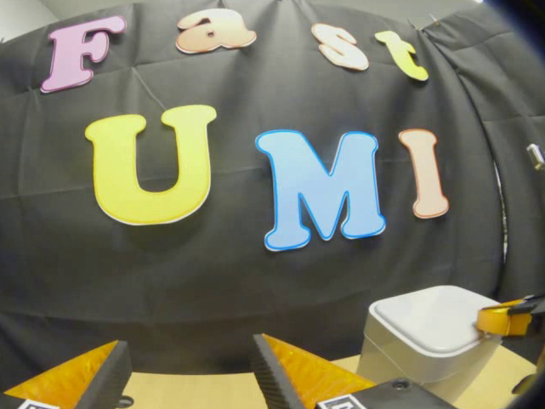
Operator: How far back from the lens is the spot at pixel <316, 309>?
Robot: Around 0.711 m.
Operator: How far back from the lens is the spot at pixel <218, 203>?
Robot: Around 0.658 m.
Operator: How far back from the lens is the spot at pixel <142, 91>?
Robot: Around 0.637 m.
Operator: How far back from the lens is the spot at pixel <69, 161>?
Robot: Around 0.565 m.
